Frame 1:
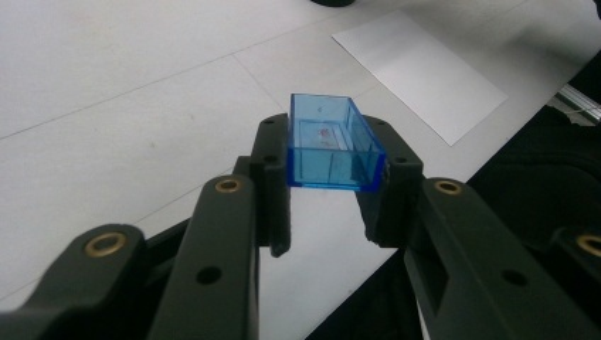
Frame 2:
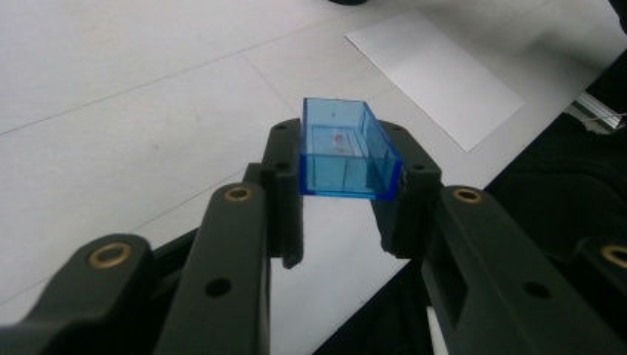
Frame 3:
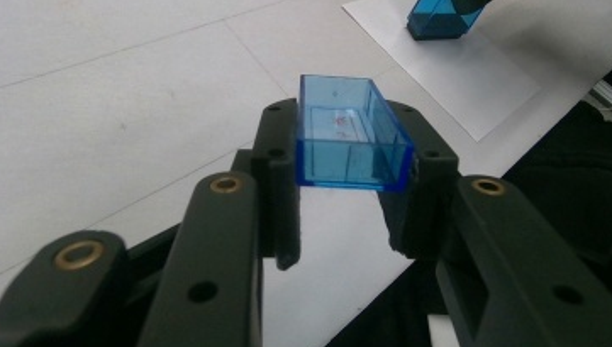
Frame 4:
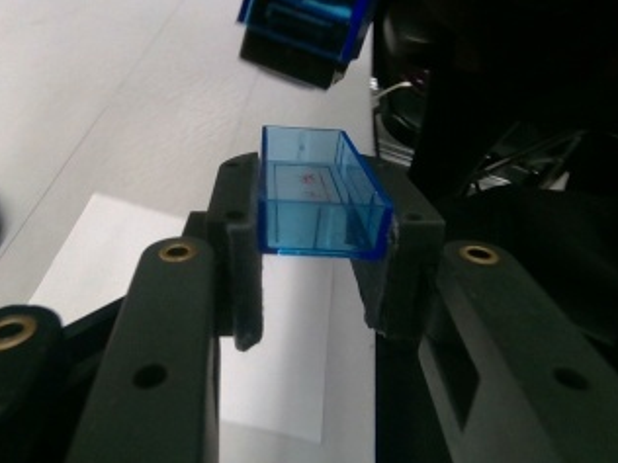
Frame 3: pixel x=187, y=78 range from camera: 9 inches
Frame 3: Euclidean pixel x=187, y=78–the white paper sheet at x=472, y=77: 9 inches
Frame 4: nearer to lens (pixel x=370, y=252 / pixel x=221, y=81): pixel x=370, y=252
